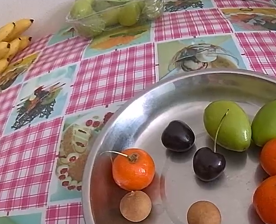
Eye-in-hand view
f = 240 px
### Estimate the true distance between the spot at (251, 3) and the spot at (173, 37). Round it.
22 centimeters

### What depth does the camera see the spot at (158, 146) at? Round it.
24 centimeters

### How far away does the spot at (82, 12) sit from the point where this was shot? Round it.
44 centimeters

